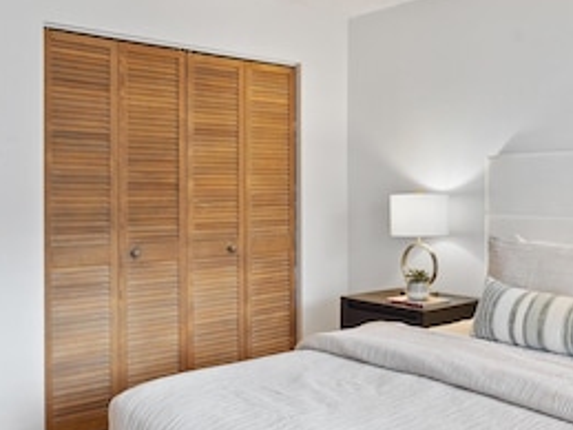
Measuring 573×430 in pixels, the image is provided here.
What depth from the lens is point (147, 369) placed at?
12.6 ft

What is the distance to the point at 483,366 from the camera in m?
2.01

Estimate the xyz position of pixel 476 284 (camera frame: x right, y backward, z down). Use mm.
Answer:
(1068, -3706, 389)

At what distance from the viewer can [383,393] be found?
2.03 m

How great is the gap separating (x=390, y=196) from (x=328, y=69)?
3.24 ft

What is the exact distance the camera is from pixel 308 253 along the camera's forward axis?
4408 mm

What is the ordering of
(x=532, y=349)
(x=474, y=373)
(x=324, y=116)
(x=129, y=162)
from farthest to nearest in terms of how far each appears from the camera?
(x=324, y=116)
(x=129, y=162)
(x=532, y=349)
(x=474, y=373)

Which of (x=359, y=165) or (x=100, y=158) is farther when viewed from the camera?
(x=359, y=165)

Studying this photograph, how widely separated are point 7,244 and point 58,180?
0.38m

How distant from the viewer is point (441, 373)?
6.83 ft

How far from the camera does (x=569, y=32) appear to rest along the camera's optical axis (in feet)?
10.4

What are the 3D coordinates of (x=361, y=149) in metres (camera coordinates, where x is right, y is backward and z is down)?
(0.50, -4.44, -0.43)

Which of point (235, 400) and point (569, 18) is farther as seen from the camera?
point (569, 18)

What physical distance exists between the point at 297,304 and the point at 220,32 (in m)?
1.72

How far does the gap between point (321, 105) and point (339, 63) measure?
0.32 meters

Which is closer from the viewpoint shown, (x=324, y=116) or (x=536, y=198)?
(x=536, y=198)

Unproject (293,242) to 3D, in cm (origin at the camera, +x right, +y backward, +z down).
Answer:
(6, -441, 18)

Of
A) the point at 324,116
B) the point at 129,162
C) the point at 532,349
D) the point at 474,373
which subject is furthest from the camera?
the point at 324,116

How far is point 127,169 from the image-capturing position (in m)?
3.74

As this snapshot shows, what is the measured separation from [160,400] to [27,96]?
1.90 metres

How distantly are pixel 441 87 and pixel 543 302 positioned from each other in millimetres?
1726

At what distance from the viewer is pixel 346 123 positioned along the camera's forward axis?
455cm

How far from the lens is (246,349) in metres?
4.21
